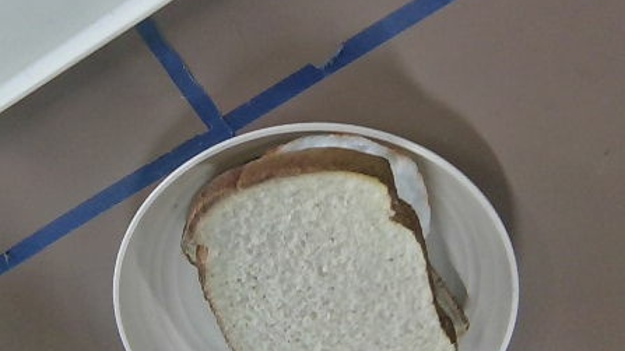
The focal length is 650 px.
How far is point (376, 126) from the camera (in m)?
0.310
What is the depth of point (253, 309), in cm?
30.3
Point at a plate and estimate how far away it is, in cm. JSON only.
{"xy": [174, 343], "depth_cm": 35.4}
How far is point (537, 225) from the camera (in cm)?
32.8
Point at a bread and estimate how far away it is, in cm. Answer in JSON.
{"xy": [304, 242], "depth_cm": 28.2}
